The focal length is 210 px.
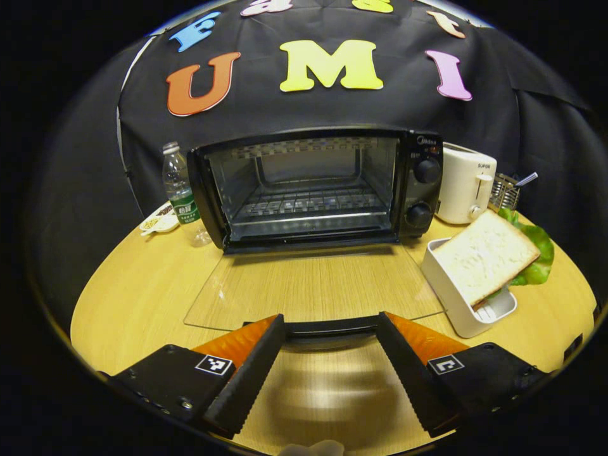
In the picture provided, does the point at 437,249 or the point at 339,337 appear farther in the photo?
the point at 437,249

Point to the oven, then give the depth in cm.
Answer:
(317, 186), 43.2 cm

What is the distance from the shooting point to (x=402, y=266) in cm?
25.2

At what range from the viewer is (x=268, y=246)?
0.291 metres

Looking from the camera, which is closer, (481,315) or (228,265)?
(481,315)

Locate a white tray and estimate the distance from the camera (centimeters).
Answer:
[460,297], 14.5 centimeters

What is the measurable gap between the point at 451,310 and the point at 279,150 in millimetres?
285

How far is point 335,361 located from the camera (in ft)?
0.506

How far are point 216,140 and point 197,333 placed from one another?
62.5 centimetres

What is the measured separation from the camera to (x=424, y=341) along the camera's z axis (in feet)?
0.276

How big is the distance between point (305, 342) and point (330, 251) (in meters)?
0.175

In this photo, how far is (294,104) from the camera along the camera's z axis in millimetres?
524

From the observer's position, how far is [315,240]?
287mm

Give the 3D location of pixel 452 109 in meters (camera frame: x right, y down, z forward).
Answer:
(0.513, -0.508, 0.461)

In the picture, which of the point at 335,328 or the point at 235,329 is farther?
the point at 235,329

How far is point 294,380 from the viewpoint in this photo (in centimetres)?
14.0

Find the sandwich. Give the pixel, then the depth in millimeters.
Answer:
[491,253], 149 millimeters

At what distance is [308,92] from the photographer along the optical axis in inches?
19.84

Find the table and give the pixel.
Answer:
(139, 285)

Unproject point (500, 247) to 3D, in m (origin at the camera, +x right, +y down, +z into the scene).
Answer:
(0.211, 0.023, 0.142)

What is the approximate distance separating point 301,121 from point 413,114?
37.6 centimetres
